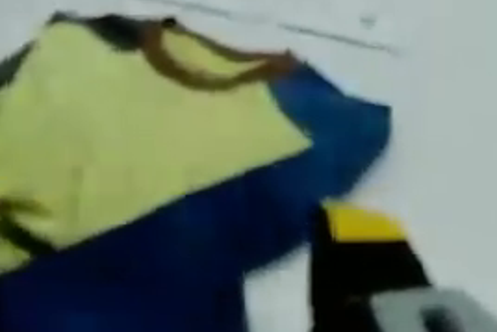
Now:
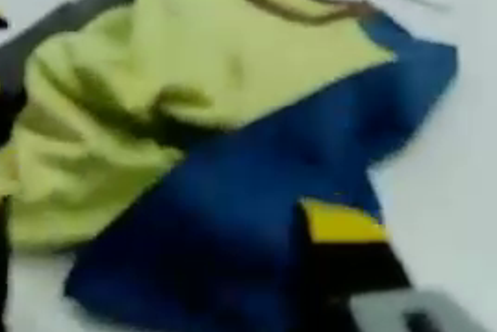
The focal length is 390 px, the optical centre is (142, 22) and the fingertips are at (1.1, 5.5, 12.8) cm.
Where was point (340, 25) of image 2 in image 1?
[250, 89]
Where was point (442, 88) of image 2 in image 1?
[370, 158]
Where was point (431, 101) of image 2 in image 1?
[356, 173]
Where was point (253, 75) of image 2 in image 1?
[132, 166]
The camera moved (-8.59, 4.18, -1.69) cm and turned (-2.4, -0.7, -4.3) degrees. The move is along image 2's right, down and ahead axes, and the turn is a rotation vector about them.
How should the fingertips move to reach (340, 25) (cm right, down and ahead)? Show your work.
Match in image 1: (250, 89)
Lens distortion: too large to triangulate
Depth by eye ≈ 29.3 cm
Right of the camera ≈ 16.4 cm
Down from the camera ≈ 0.2 cm
Offset = (right, down, depth) - fingertips = (16.4, 0.2, 29.3) - (1.1, 5.5, 12.8) = (15.3, -5.3, 16.5) cm
Would closing now pinch that exact spot? no
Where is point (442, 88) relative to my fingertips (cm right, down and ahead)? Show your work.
Match in image 1: (370, 158)
Lens distortion: too large to triangulate
Depth by eye ≈ 21.2 cm
Right of the camera ≈ 21.1 cm
Down from the camera ≈ 4.6 cm
Offset = (right, down, depth) - fingertips = (21.1, 4.6, 21.2) - (1.1, 5.5, 12.8) = (20.0, -0.9, 8.4) cm
Would closing now pinch that exact spot? no
